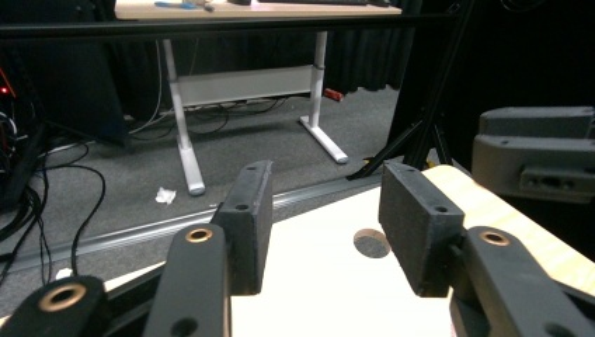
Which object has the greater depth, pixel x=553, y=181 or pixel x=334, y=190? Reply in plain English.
Pixel x=334, y=190 is more distant.
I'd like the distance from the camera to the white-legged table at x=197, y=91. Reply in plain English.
Around 1.46 metres.
